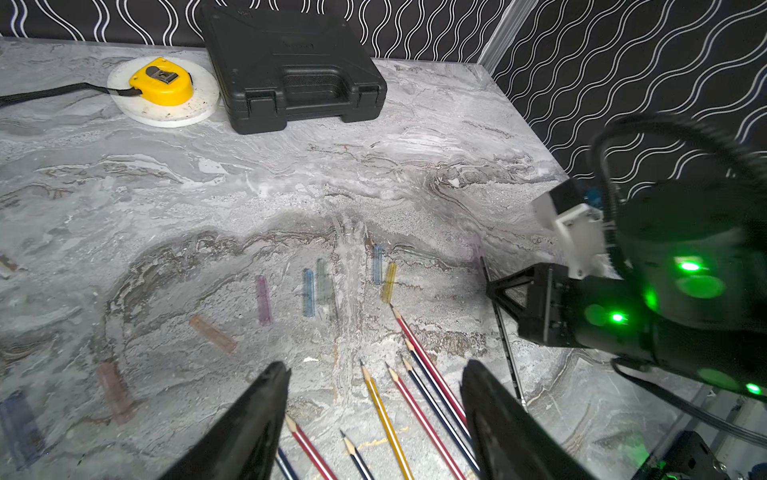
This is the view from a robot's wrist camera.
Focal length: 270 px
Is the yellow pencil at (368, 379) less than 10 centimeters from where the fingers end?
nope
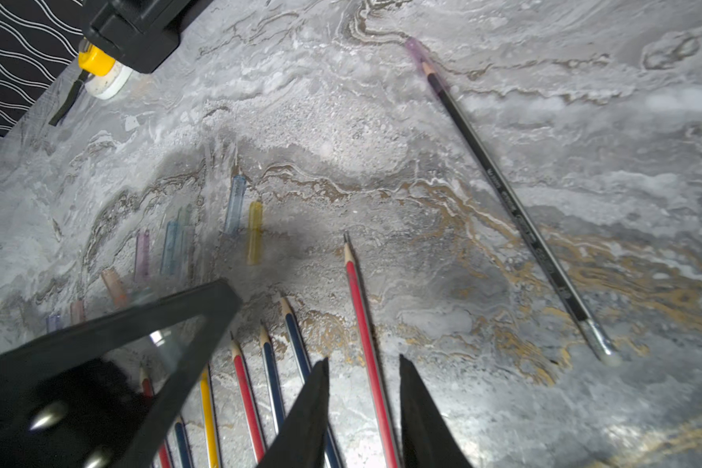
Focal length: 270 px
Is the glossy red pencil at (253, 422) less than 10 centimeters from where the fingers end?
nope
